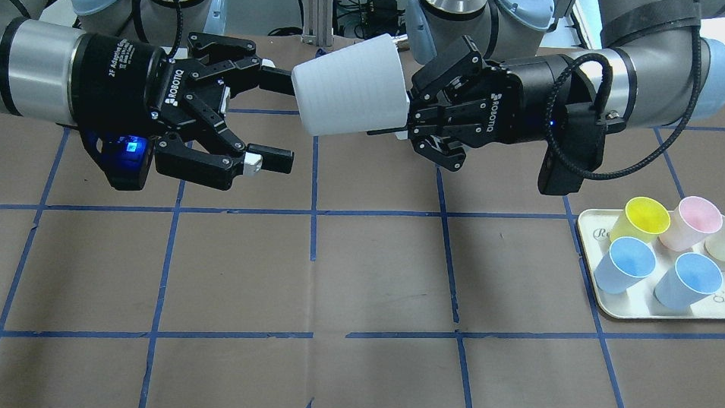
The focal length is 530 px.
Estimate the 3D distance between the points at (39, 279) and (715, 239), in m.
1.16
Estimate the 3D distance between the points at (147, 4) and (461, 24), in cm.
53.6
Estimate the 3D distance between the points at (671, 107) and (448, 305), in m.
0.49
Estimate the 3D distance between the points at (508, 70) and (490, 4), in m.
0.56
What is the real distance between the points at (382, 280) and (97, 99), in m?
0.58
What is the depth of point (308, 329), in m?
0.86
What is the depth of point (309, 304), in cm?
87.6
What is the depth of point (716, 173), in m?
1.06
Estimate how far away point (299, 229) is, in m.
0.95
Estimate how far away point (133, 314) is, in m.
0.86
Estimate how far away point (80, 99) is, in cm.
40.2
